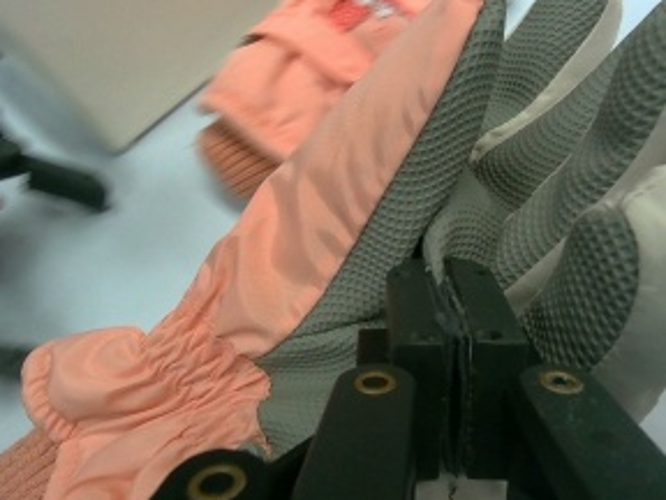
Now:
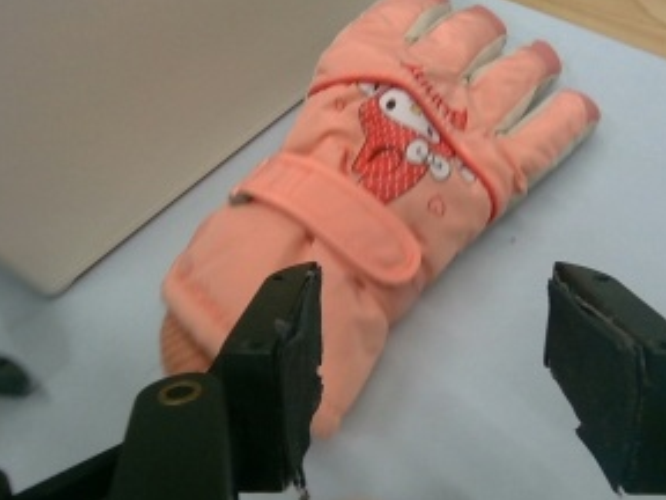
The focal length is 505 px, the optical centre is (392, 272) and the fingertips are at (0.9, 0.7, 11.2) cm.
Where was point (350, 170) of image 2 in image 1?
[322, 14]
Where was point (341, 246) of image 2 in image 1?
[317, 56]
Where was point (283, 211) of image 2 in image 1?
[278, 40]
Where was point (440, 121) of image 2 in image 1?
out of view
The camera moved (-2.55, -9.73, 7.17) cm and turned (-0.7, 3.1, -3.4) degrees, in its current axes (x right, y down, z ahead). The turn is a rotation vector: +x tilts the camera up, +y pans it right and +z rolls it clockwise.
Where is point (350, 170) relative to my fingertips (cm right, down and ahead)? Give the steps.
In image 1: (322, 14)
Lens distortion: small
Without the rotation = (322, 14) rotated by (0.7, -3.1, 3.4) degrees = (309, -1)
Parallax in y = -1 - 170 = -171 px
Pixels from centre = -1 - 272 = -273 px
Depth = (focal length * move down - pixels from centre * move ahead) / parallax = (505 * (-9.73) - (-273) * 7.17) / (-171) = (-4913.65 - (-1957.41)) / (-171) = -2956.24 / (-171) = 17.3 cm
Right of the camera = (x - centre x) * depth / focal length = (350 - 392) * 17.3 / 505 = -1.4 cm
Down from the camera = (y - centre y) * depth / focal length = (170 - 272) * 17.3 / 505 = -3.5 cm
From the fingertips = (right, down, depth) - fingertips = (-1.4, -3.5, 17.3) - (0.9, 0.7, 11.2) = (-2.3, -4.2, 6.1) cm
Would closing now pinch that exact spot? no
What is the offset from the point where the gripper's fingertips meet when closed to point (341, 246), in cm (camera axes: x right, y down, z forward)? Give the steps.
In image 1: (317, 56)
Lens distortion: small
Without the rotation = (317, 56) rotated by (0.7, -3.1, 3.4) degrees = (302, 42)
Parallax in y = 42 - 246 = -204 px
Pixels from centre = 42 - 272 = -230 px
Depth = (focal length * move down - pixels from centre * move ahead) / parallax = (505 * (-9.73) - (-230) * 7.17) / (-204) = (-4913.65 - (-1649.1)) / (-204) = -3264.55 / (-204) = 16.0 cm
Right of the camera = (x - centre x) * depth / focal length = (341 - 392) * 16.0 / 505 = -1.6 cm
Down from the camera = (y - centre y) * depth / focal length = (246 - 272) * 16.0 / 505 = -0.8 cm
From the fingertips = (right, down, depth) - fingertips = (-1.6, -0.8, 16.0) - (0.9, 0.7, 11.2) = (-2.5, -1.5, 4.8) cm
Would closing now pinch that exact spot? no
